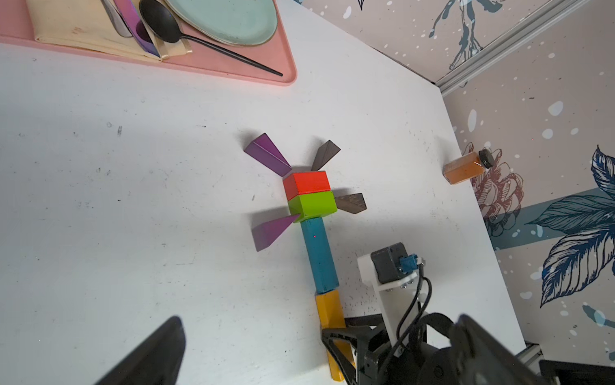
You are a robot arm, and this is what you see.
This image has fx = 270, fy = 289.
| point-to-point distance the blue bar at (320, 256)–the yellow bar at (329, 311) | 6.3 cm. |
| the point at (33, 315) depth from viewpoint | 22.1 cm. |
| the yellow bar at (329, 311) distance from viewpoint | 35.5 cm. |
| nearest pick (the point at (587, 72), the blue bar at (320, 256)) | The blue bar at (320, 256). |
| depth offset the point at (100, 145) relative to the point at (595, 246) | -32.1 cm. |
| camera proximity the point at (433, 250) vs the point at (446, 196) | The point at (433, 250). |
